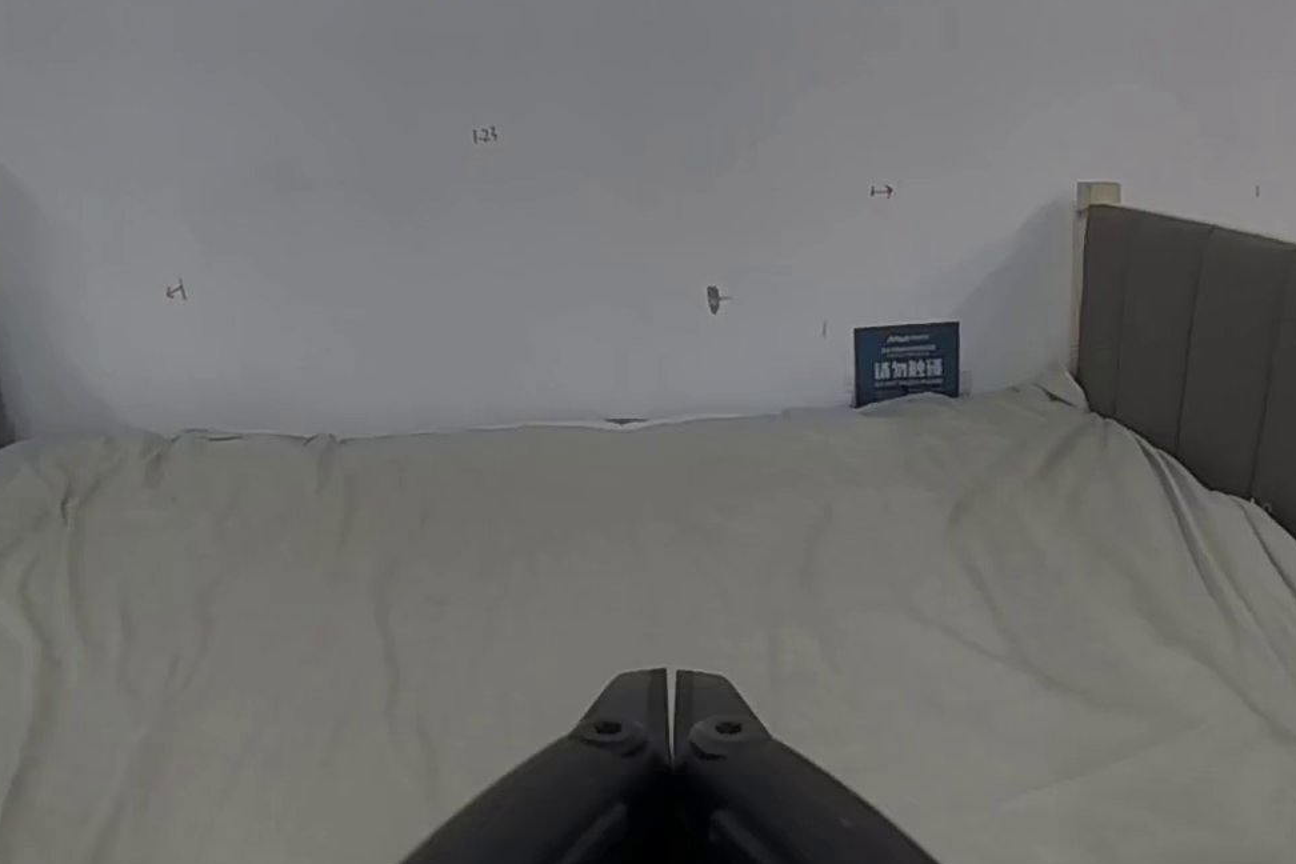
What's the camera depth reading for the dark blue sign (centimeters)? 120.5
